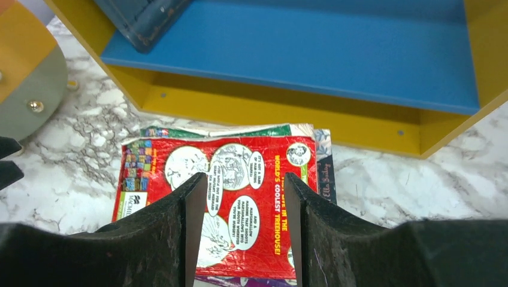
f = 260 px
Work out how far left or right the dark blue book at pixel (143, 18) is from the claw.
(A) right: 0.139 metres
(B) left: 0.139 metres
B
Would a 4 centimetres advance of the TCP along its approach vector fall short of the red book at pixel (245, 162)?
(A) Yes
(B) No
A
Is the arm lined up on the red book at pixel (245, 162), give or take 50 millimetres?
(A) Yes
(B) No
B
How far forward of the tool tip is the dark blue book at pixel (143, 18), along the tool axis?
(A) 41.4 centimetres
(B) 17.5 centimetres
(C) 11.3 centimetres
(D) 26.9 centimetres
D
